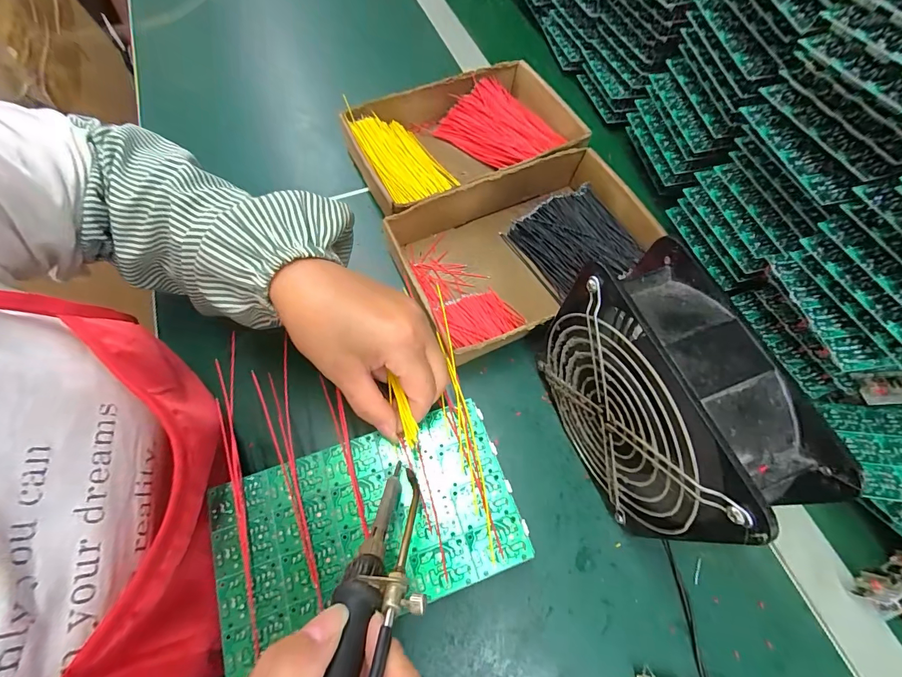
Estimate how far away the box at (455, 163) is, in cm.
42.5
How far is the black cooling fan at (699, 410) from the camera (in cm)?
25.1
